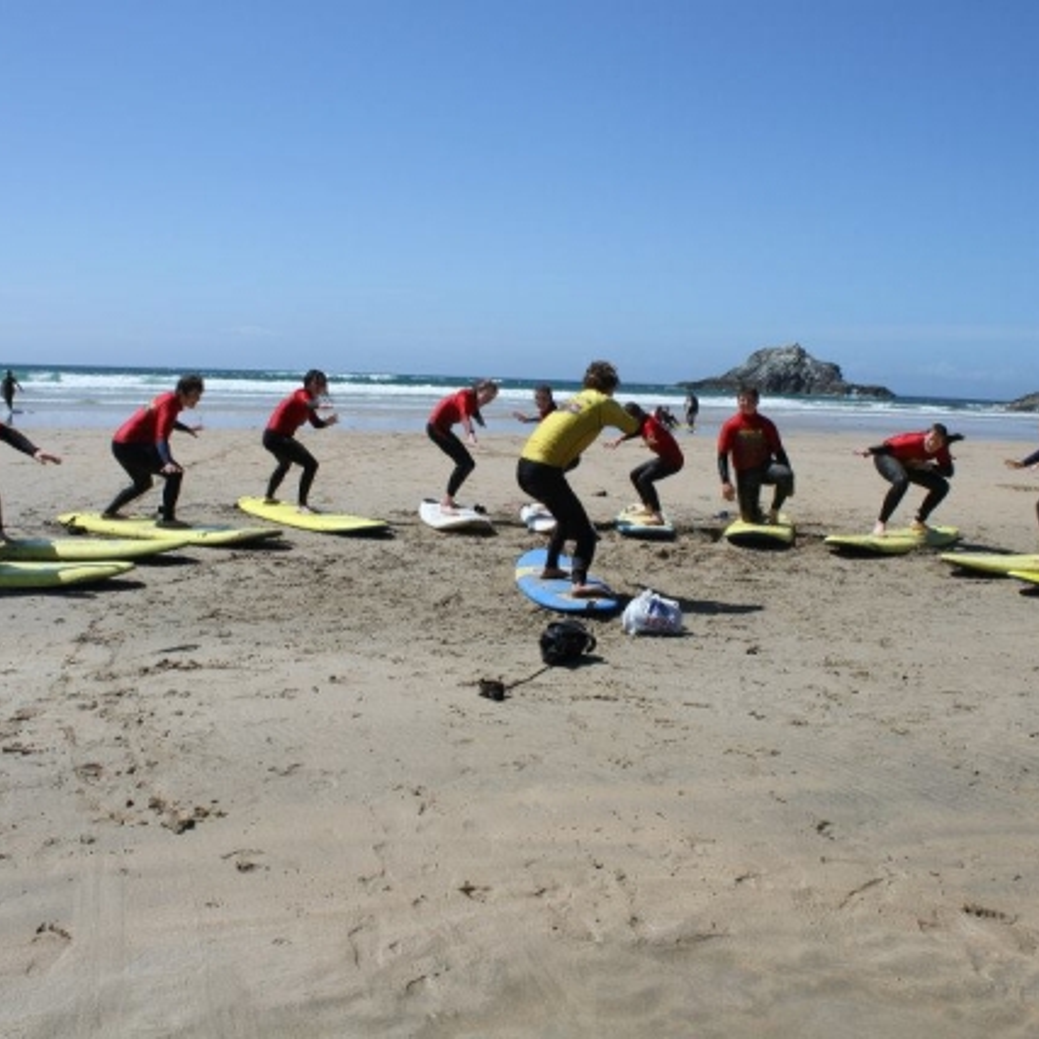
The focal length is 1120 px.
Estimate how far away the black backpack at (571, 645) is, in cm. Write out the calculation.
Opposite edges: (538, 642), (596, 642)
Actual size: about 34.3 cm
Size in the image = 596 - 538 = 58 px
Depth = focal length * actual size / size in the image = 1120 * 34.3 / 58 = 662.3 cm
